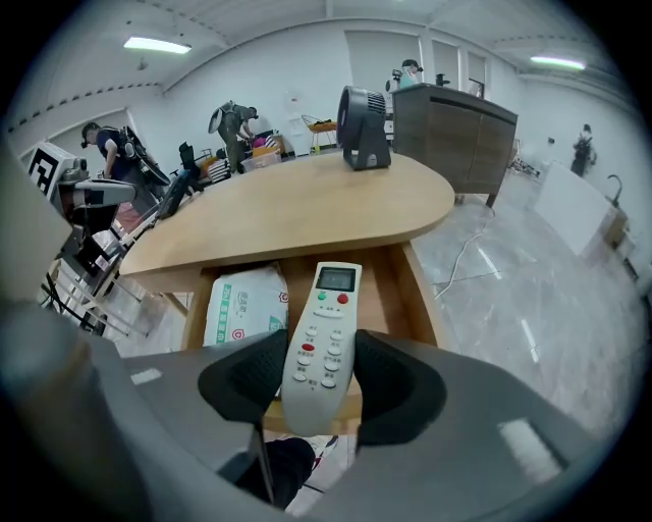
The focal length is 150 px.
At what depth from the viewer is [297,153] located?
272.6 centimetres

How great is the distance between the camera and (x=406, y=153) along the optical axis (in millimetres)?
830

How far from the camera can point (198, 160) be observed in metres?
2.587

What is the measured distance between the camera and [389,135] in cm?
226.1

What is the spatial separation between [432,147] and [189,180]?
3.757 feet

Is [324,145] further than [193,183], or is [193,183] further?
[324,145]

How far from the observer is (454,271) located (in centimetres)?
58.7

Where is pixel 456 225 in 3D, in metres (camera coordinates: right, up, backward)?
(0.820, 0.186, -0.773)

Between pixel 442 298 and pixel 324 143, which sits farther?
pixel 324 143

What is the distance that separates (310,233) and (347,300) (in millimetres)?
102

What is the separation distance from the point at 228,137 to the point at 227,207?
2.867 m

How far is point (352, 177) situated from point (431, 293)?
0.252 m

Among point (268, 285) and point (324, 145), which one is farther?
point (324, 145)

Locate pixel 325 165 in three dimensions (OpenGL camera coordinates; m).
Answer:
(0.004, 0.246, -0.386)

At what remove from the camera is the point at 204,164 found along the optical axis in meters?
2.483

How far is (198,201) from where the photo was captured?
419 mm

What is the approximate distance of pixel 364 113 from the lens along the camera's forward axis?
0.225 metres

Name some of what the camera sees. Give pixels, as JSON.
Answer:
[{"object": "white remote control", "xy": [324, 327]}]
